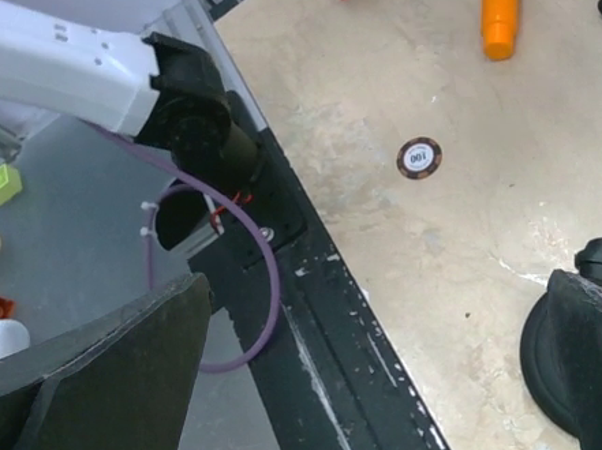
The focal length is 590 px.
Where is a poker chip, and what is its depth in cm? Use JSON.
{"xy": [418, 157], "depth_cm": 51.0}
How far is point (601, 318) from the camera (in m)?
0.114
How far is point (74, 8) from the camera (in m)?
0.670
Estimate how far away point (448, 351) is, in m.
0.432
